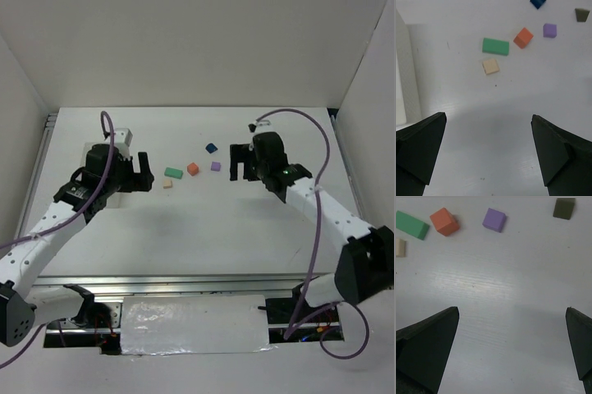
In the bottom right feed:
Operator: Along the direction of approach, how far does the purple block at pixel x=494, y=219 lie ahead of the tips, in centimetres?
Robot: 20.1 cm.
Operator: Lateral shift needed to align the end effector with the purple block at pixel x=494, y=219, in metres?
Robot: Left 0.035 m.
